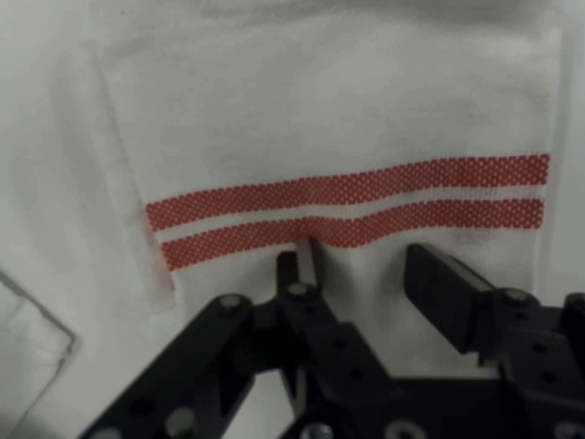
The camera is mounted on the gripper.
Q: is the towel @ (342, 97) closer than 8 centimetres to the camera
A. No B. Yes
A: A
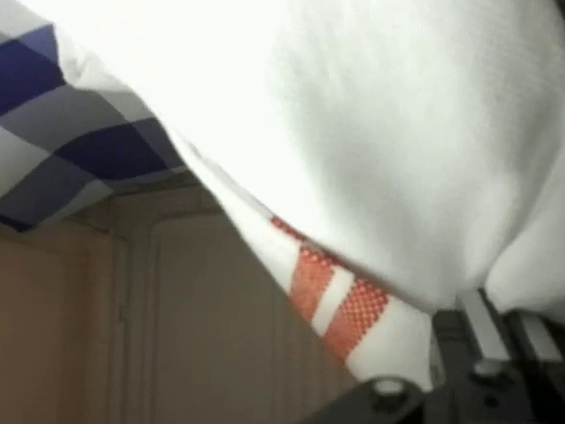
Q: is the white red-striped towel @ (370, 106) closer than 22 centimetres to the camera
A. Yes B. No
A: A
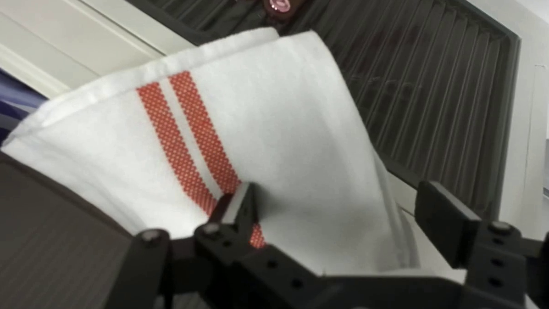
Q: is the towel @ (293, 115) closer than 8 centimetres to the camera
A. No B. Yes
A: A
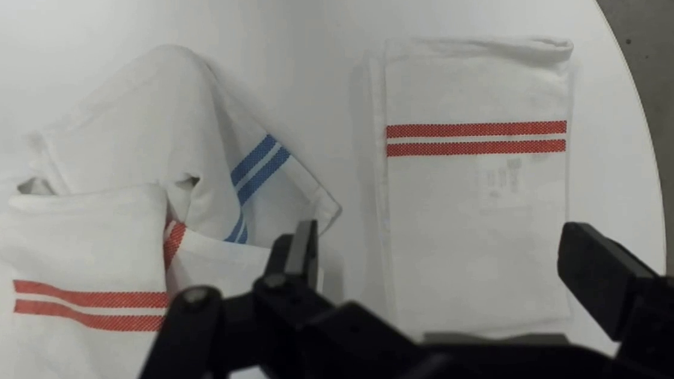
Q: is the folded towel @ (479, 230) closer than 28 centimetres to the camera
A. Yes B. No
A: B
